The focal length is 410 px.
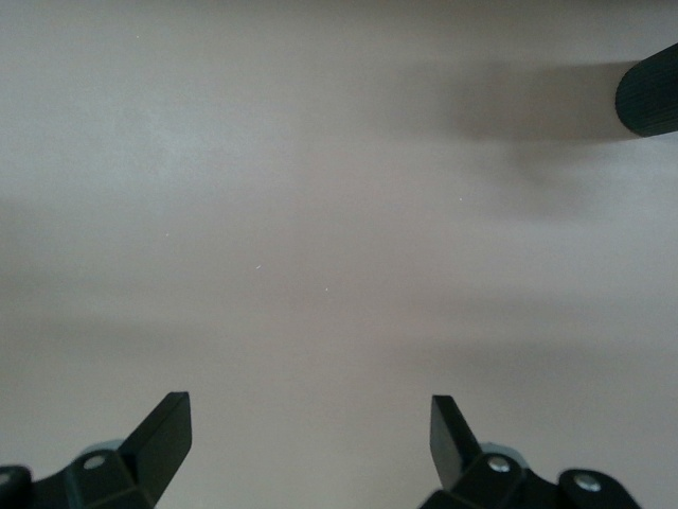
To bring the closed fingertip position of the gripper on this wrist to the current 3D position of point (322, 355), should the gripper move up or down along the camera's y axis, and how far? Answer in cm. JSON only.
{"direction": "down", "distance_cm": 7.9}

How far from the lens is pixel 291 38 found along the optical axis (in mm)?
514

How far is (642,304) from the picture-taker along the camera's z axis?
55.2 cm

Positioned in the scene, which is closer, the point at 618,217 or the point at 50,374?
the point at 618,217

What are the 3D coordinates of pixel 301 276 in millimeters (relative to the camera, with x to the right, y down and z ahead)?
(-54, 27, 556)

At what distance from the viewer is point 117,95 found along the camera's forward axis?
0.527 m

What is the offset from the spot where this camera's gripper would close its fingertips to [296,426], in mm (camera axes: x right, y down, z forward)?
(-54, 185, 422)

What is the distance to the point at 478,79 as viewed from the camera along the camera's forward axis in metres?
0.517

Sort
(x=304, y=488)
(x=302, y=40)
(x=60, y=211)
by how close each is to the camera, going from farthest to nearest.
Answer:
1. (x=304, y=488)
2. (x=60, y=211)
3. (x=302, y=40)

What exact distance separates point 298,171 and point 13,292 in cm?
43.3

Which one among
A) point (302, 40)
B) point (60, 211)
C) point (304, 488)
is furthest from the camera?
point (304, 488)

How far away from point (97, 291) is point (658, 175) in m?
0.766

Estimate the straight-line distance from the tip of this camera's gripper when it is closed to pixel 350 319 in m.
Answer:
0.400

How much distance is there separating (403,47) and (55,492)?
544 millimetres

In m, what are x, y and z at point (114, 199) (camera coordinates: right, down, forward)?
(-0.304, -0.075, 0.546)

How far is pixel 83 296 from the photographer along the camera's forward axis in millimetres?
565

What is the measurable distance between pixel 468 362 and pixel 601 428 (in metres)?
0.216

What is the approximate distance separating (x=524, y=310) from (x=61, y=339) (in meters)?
0.647

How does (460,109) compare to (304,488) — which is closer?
(460,109)

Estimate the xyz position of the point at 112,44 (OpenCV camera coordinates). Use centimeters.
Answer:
(-29.2, -27.1, 51.9)

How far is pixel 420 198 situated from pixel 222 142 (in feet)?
0.879

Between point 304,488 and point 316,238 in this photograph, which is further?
point 304,488

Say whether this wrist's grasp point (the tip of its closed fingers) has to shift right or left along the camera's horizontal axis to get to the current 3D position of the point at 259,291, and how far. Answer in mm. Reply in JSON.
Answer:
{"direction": "left", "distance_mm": 102}

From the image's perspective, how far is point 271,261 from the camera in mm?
554

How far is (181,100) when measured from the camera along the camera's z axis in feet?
1.729

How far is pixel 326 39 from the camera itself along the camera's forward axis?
51.4 centimetres

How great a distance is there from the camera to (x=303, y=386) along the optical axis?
0.577 m
